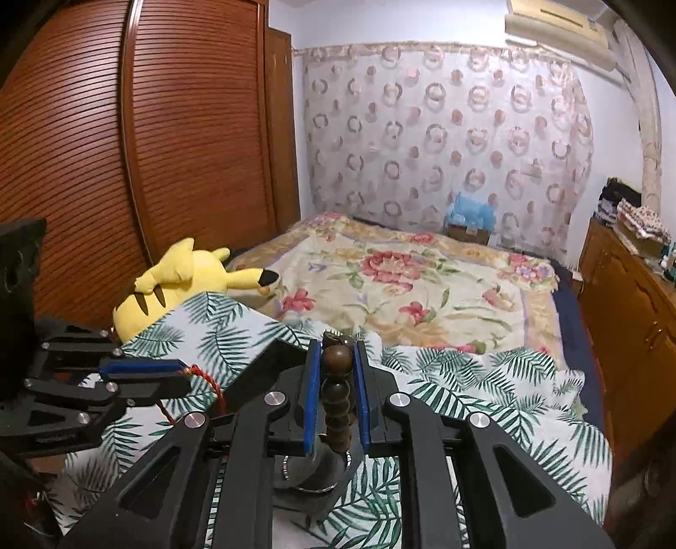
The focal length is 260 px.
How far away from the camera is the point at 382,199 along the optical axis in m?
1.995

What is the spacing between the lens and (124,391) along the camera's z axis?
96 mm

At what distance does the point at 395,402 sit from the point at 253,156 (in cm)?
130.5

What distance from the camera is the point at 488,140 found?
4.517 ft

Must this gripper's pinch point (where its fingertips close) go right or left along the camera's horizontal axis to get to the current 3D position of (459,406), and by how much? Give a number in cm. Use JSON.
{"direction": "right", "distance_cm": 12.8}

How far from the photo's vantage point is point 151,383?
0.368 ft

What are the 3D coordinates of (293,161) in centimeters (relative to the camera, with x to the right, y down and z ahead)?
(-38.1, -109.3, 209.5)

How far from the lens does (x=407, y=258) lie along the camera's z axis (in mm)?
1118

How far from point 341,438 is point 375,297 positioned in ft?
2.485

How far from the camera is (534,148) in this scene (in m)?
1.204

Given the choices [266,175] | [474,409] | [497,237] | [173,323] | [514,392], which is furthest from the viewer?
[497,237]

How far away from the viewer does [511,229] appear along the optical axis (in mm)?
1562

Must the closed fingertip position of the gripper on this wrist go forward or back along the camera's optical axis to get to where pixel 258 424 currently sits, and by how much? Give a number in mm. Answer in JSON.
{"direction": "back", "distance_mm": 64}

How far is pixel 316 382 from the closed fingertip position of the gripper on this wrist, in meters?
0.039

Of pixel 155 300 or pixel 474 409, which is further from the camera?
pixel 155 300

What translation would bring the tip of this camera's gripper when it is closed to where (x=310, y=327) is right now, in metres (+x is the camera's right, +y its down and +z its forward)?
(-0.074, 0.083, 0.588)

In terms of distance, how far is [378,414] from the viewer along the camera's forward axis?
0.075 meters

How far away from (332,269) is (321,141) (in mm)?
1472

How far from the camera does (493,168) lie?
146.1 cm

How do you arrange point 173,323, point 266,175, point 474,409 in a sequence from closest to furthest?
point 474,409 < point 173,323 < point 266,175

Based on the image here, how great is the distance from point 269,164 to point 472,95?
4.778 ft

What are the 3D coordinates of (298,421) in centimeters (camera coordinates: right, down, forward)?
(-1.2, 4.2, 7.2)

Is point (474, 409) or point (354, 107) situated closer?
point (474, 409)

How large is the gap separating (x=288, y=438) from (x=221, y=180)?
116.8 cm

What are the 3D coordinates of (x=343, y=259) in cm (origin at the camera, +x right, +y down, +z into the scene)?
(2.9, -11.0, 112.9)

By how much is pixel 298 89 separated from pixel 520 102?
177.9cm
